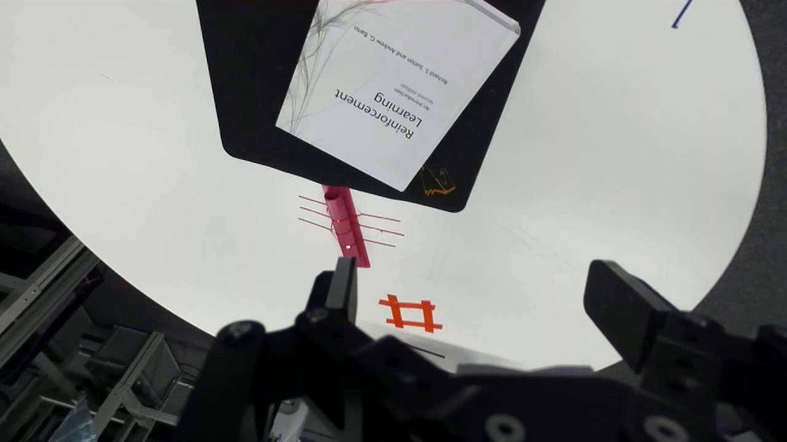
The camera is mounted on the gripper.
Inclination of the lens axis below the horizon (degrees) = 43
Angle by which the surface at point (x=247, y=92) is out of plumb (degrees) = 89
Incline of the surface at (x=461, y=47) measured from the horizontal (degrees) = 1
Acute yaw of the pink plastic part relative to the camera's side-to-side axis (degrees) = 79
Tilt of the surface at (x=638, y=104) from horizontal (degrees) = 0
